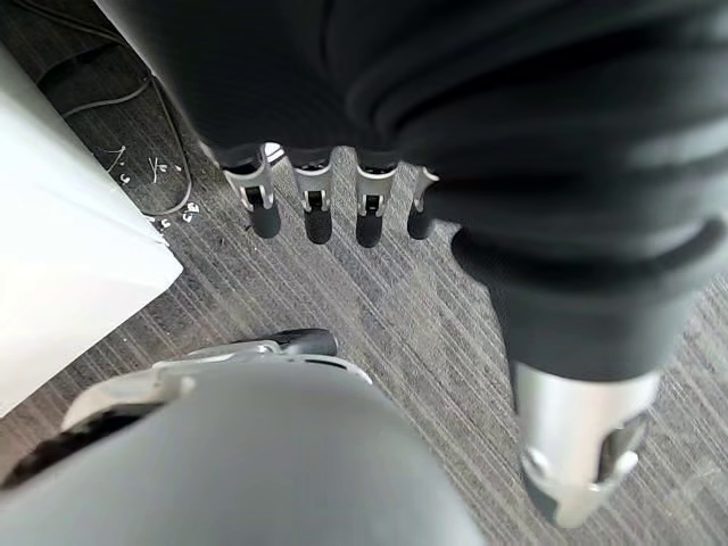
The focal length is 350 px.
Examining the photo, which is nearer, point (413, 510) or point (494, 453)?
point (413, 510)

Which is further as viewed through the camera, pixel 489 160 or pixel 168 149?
pixel 168 149

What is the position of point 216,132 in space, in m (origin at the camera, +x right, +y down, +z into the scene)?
(-0.039, -0.041, 0.090)

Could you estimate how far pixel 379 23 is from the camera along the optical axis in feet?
0.163

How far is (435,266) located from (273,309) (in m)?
0.280

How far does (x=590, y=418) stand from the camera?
0.074 m

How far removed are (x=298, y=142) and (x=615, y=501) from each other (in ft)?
2.816

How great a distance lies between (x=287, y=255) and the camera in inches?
22.80

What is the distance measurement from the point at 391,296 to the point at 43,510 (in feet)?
1.706

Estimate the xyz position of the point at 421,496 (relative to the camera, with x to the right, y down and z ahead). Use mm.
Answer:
(24, 98, 171)

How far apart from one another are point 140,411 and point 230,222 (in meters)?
0.465

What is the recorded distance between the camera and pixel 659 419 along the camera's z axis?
67.3 centimetres

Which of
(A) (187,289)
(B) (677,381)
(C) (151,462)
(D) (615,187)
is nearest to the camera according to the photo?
(D) (615,187)

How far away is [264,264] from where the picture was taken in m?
0.576

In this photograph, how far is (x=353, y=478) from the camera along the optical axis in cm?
13.4

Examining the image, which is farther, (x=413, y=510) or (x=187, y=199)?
(x=187, y=199)

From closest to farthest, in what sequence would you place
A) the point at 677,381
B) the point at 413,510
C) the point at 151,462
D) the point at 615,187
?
1. the point at 615,187
2. the point at 151,462
3. the point at 413,510
4. the point at 677,381

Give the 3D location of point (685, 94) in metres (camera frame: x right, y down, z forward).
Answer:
(0.035, -0.022, 0.039)

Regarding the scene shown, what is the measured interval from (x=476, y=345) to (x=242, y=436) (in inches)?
21.34

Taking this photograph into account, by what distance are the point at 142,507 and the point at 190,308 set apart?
1.693 ft

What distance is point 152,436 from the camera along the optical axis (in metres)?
0.123

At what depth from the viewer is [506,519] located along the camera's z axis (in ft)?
2.077

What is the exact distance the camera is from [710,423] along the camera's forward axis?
2.266 feet
